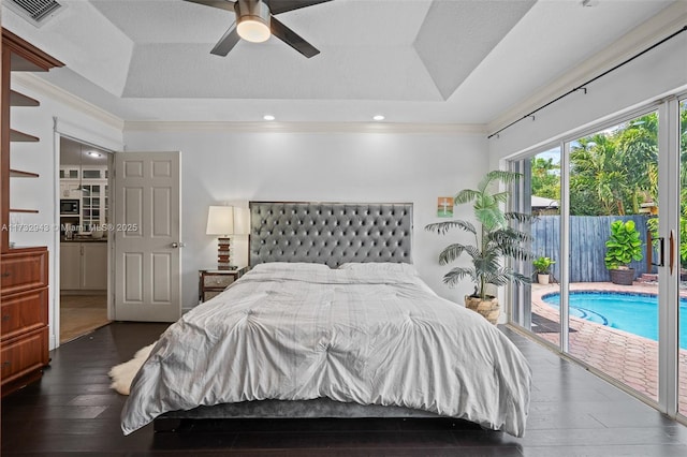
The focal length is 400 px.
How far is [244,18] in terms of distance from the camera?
7.88 feet

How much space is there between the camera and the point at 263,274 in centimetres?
410

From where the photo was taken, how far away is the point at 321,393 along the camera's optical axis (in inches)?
93.8

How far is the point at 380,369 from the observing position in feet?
7.91

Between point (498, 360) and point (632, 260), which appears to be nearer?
point (498, 360)

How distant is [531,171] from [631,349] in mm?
2045

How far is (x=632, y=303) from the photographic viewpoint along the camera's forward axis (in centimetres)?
318

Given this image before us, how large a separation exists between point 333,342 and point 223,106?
9.98ft

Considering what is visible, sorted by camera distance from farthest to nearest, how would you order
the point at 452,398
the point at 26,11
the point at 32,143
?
the point at 32,143
the point at 26,11
the point at 452,398

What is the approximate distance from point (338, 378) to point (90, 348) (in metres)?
2.89

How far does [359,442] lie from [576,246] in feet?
8.86

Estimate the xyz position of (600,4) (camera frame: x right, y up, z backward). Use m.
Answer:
(1.62, 1.41, -2.54)

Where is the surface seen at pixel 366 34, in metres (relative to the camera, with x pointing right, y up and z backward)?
(0.21, 1.73, -3.62)

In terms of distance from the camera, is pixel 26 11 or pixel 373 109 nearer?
pixel 26 11

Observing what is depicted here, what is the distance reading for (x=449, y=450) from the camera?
232 centimetres

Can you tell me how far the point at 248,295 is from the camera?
3203 millimetres

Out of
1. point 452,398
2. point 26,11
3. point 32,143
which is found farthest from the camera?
point 32,143

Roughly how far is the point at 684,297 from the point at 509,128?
252 centimetres

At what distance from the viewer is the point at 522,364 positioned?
245 cm

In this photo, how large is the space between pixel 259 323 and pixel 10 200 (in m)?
2.62

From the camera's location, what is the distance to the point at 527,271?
4543 mm

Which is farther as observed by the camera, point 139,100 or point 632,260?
point 139,100

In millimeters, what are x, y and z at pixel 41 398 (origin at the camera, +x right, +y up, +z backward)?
(-2149, -1210, -2875)
